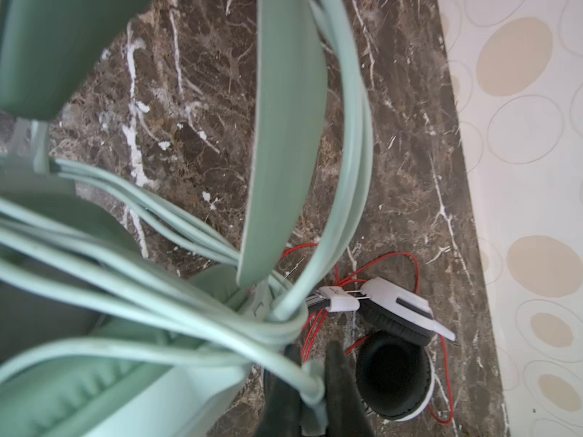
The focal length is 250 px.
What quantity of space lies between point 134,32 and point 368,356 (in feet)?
1.471

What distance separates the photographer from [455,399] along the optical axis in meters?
0.430

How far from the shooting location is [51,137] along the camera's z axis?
0.236 meters

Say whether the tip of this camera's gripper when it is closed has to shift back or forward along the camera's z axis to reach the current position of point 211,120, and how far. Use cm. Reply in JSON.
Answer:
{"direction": "forward", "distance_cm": 19.1}

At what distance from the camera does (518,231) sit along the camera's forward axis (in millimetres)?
413

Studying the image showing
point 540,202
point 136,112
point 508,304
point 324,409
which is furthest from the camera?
point 508,304

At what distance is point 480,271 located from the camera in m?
0.471

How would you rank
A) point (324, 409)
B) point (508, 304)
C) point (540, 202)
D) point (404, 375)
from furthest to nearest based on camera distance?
point (508, 304) → point (540, 202) → point (404, 375) → point (324, 409)

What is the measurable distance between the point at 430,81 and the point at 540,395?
0.601 meters

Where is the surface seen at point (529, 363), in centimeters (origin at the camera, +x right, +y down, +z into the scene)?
(46.5, 26.5, 44.0)

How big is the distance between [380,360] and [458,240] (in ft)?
0.902

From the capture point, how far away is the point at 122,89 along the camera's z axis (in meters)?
0.256

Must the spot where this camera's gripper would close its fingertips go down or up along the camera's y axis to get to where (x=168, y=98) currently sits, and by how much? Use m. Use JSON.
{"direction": "up", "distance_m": 0.168}

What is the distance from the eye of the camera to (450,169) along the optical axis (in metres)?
0.443

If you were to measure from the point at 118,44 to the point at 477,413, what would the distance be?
30.47 inches

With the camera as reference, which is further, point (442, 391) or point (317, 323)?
point (442, 391)

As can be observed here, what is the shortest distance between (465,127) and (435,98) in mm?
89

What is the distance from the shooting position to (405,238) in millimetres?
393

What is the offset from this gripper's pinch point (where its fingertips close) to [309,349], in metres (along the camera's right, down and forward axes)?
(0.018, 0.111, 0.225)

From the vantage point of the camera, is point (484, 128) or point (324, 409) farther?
point (484, 128)

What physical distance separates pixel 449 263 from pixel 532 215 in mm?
156

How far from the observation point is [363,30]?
0.371 metres

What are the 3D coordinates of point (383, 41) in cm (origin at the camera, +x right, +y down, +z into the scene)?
(15.3, -27.3, 38.7)

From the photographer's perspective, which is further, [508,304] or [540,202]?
[508,304]

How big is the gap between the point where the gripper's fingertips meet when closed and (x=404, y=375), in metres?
0.262

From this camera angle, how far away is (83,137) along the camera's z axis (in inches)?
9.62

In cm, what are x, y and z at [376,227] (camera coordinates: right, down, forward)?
(13.4, 1.3, 37.1)
